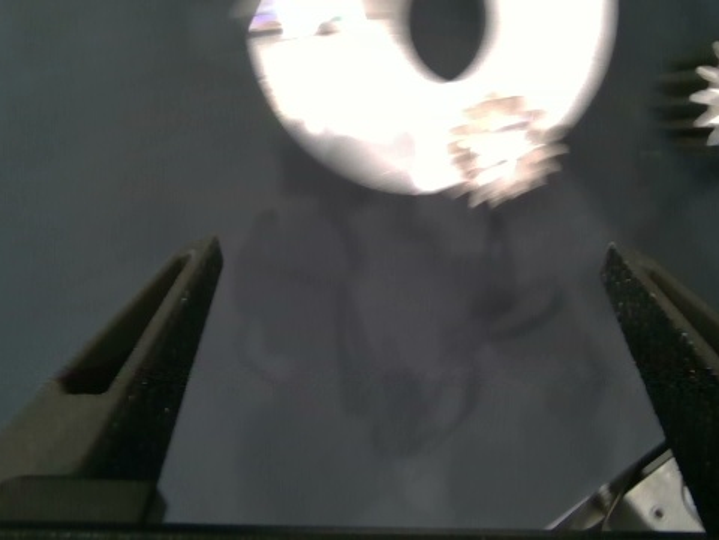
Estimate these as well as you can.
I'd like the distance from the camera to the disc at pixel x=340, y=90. 7.9 in
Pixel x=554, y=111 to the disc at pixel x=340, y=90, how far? 3.7 in
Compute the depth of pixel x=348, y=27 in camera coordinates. 7.7 in
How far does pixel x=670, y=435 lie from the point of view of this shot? 3.7 in
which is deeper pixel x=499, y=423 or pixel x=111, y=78 pixel x=499, y=423
